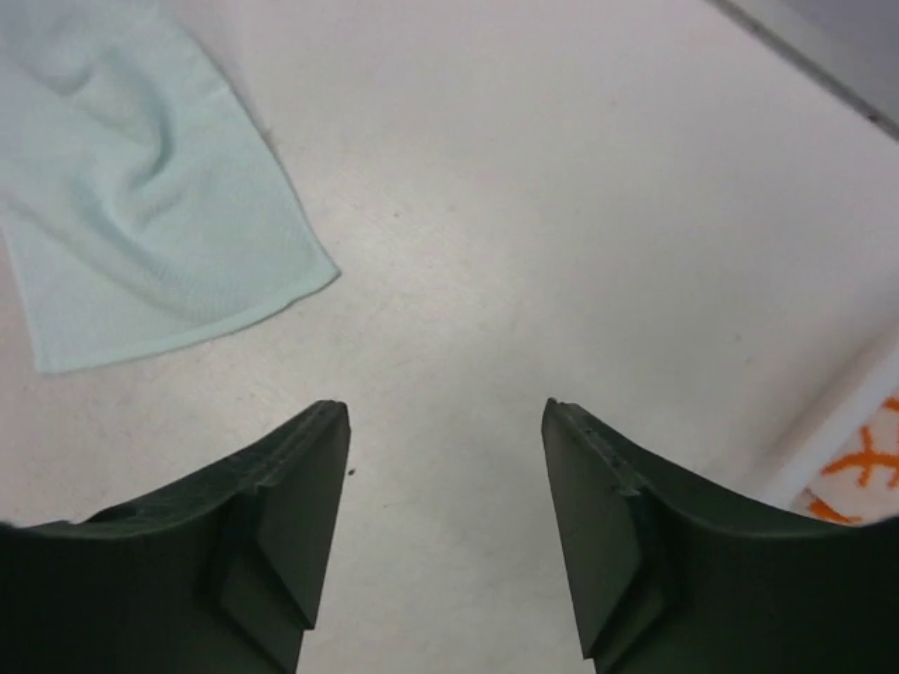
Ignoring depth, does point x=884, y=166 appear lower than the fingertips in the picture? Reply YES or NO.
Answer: NO
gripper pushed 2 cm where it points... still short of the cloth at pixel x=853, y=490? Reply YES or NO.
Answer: YES
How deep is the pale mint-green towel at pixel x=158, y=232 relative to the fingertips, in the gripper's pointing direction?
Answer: ~23.0 cm
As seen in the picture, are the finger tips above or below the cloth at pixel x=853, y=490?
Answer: above
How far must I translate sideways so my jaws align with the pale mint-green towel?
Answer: left by 20.5 cm
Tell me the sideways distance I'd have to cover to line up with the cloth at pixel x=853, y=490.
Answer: right by 22.7 cm
